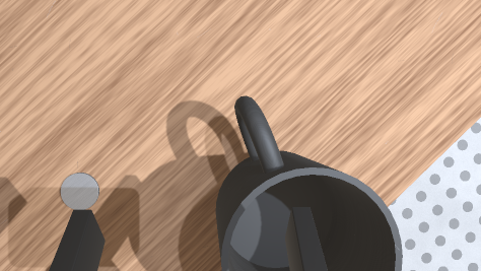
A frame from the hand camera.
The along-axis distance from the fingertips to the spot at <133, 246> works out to 4.6 cm.
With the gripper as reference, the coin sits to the left.
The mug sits 12.6 cm from the gripper's fingertips.
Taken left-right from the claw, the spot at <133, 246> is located 4.5 cm left.
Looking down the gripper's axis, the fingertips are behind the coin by 6.7 cm.
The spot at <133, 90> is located 12.2 cm from the end effector's fingertips.
